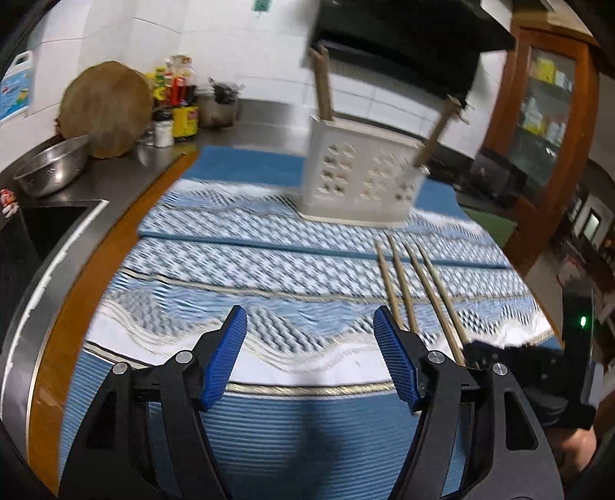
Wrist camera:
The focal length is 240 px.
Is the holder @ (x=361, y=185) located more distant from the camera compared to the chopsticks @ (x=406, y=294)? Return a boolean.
True
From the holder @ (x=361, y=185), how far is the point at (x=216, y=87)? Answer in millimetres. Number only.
736
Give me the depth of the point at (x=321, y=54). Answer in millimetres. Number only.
193
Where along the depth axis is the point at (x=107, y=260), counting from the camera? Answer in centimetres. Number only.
21.2
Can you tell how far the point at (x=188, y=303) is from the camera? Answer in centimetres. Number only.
19.9
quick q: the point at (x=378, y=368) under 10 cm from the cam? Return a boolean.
False
